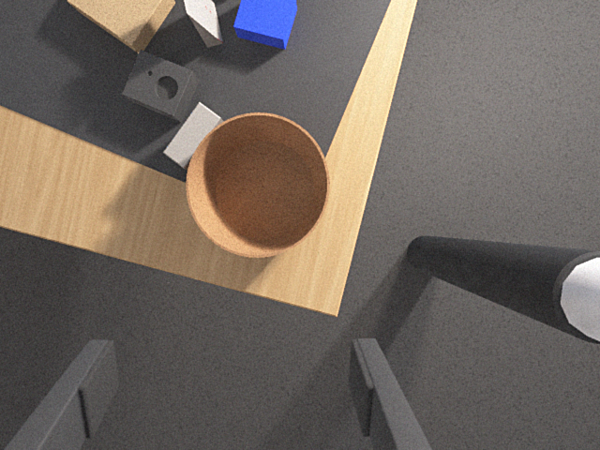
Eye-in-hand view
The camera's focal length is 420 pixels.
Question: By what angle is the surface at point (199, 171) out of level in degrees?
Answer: 84 degrees

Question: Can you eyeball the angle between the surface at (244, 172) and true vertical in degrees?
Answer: 90 degrees

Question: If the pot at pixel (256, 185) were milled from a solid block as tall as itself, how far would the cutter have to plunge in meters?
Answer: 0.060 metres

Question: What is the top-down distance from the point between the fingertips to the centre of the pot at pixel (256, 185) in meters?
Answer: 0.083 metres

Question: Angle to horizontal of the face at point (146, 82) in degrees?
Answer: 0 degrees

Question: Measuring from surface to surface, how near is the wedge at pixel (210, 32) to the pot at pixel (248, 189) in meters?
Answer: 0.103 metres

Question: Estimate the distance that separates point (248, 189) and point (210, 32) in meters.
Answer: 0.166 metres

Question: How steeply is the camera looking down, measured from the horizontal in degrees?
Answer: 88 degrees

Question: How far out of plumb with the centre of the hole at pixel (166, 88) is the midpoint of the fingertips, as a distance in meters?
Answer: 0.225 metres

